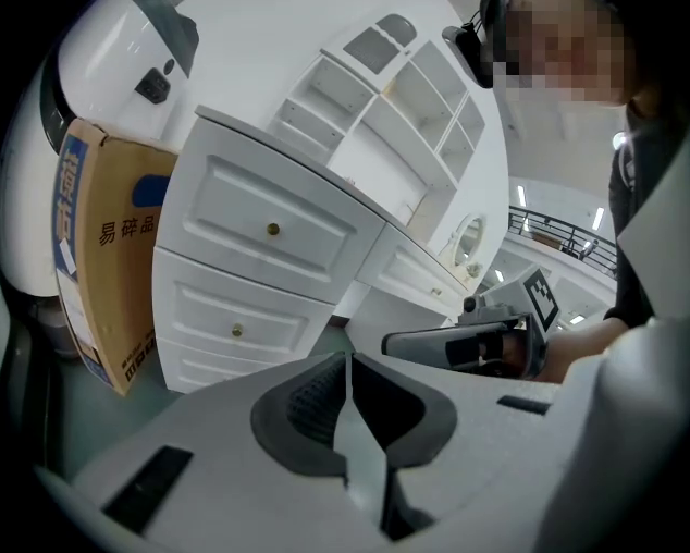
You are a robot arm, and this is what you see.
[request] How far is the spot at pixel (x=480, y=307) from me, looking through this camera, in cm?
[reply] approx. 15.2 cm
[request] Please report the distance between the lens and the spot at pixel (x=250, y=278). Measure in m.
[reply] approx. 0.277 m
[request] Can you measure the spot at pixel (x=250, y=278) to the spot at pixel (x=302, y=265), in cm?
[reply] approx. 9.8 cm
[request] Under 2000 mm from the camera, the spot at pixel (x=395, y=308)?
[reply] yes
